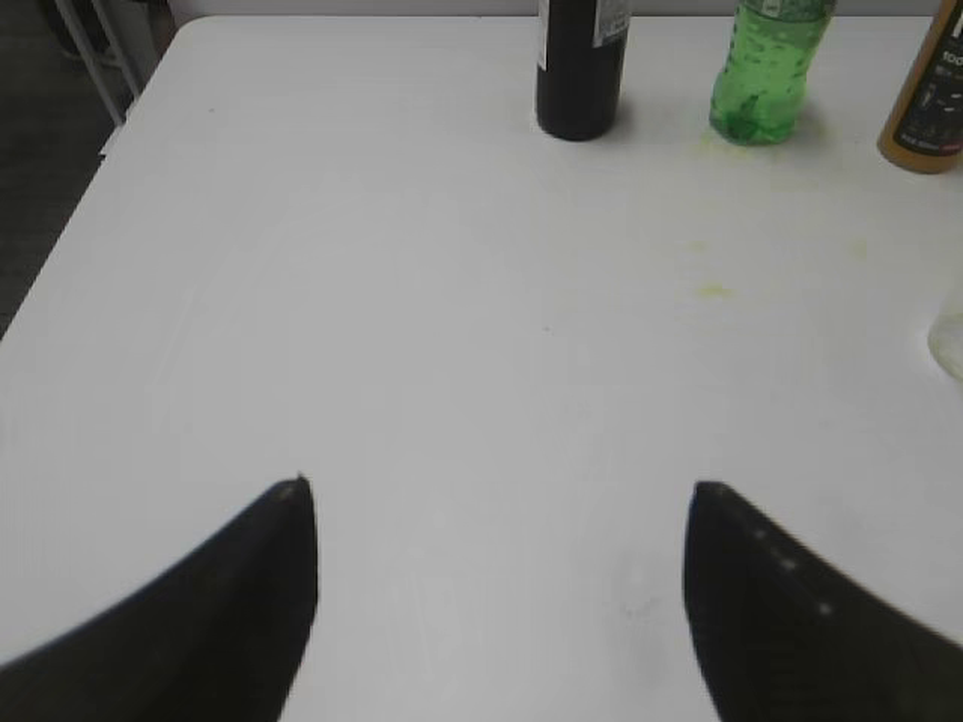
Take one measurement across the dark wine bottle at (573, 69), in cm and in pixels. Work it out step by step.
Physical span ≈ 6.2 cm
Edge pixels: (538, 68), (622, 71)
Span in pixels = √((622 − 538)² + (71 − 68)²) = 84 px
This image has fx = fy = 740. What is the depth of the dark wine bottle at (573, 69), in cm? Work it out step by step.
Distance from the camera = focal length × physical span ÷ span in pixels = 740 × 6.2 ÷ 84 = 54.6 cm
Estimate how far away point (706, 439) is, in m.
0.407
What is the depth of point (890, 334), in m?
0.454
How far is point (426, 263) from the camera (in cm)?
49.6
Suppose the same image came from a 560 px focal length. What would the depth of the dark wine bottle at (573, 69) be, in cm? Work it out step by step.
Distance from the camera = focal length × physical span ÷ span in pixels = 560 × 6.2 ÷ 84 = 41.3 cm
